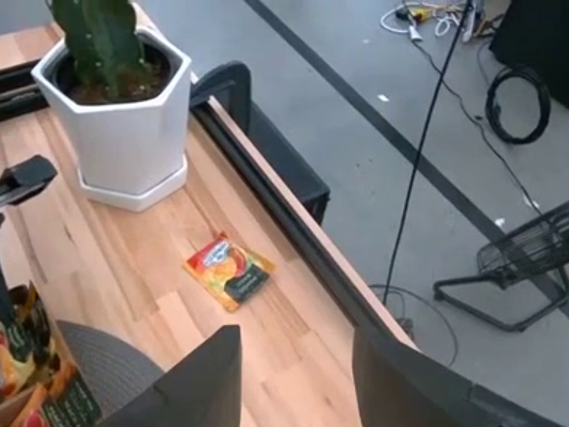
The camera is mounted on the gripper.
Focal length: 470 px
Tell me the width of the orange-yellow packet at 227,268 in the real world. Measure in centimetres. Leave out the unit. 7.0
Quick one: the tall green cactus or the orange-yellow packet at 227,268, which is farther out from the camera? orange-yellow packet
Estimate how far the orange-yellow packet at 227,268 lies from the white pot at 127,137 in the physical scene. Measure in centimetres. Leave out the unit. 15.9
